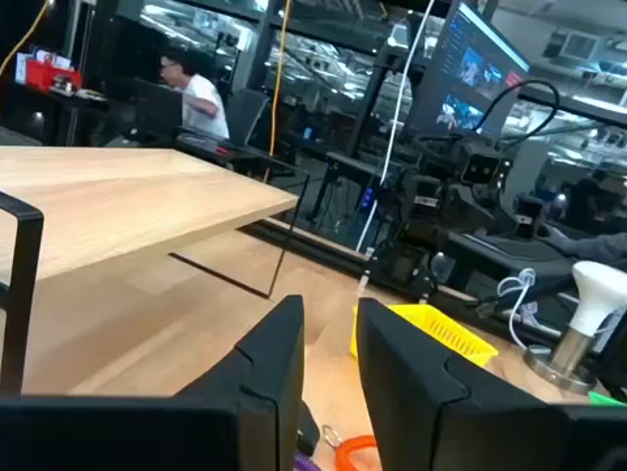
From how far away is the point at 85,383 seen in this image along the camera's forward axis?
32.8cm

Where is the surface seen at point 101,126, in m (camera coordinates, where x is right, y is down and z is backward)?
(-1.107, -0.569, -2.134)

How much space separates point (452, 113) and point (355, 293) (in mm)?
667

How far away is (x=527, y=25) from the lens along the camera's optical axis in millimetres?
2656

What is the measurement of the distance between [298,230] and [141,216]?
0.621 metres

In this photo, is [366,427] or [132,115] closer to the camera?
[366,427]

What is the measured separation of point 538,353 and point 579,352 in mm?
56

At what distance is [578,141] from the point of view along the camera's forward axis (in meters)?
2.706

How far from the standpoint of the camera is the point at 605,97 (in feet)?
8.770

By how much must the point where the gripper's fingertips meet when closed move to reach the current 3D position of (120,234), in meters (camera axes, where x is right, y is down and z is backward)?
(-0.125, -0.021, -0.149)

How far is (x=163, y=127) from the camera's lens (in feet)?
6.878

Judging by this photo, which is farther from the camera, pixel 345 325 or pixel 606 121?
pixel 606 121

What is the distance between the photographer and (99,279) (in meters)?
0.222

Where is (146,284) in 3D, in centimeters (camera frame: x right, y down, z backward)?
(-20.6, 6.1, -51.0)

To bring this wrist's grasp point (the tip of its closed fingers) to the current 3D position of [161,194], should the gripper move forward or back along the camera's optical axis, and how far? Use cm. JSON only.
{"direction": "forward", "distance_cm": 25.4}

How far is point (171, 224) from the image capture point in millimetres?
301

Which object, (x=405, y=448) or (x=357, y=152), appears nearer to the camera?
(x=405, y=448)

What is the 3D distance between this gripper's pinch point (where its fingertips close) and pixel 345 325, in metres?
0.495

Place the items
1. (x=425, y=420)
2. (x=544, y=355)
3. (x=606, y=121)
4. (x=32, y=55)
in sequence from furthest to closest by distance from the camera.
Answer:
(x=606, y=121) → (x=32, y=55) → (x=544, y=355) → (x=425, y=420)

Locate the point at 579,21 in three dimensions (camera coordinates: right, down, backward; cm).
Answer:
(158.6, -127.8, -262.0)

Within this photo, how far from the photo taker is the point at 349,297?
2.290 feet

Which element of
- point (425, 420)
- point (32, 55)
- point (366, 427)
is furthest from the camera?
point (32, 55)

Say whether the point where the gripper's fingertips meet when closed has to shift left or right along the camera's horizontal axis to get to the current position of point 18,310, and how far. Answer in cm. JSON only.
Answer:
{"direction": "left", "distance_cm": 12.9}

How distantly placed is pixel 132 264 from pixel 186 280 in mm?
323

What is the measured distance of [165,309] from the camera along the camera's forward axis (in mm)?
469

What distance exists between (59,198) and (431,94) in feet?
3.125

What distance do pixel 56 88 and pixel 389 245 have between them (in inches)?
73.28
